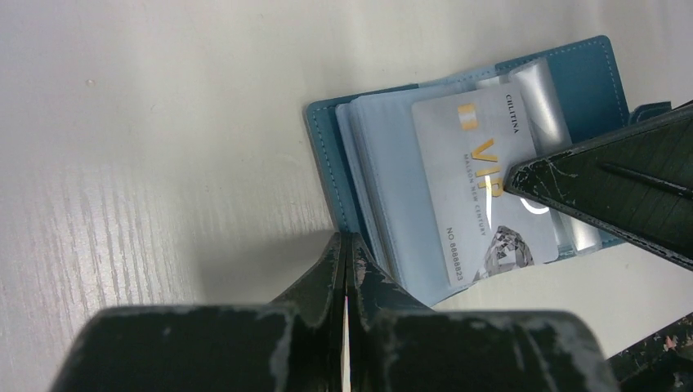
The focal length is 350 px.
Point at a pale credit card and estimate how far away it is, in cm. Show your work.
Location: (472, 124)
Endpoints: (465, 93), (504, 271)
Apparent size = sqrt((504 - 465)^2 + (271 - 93)^2) = 182 px
Physical size: about 8.4 cm
Depth = focal length * physical size / apparent size = 350 * 8.4 / 182 = 16.2 cm
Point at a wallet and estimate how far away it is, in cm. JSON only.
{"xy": [583, 69], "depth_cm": 16.6}
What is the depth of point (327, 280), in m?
0.092
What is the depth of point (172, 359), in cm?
3.0
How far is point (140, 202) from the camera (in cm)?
12.3
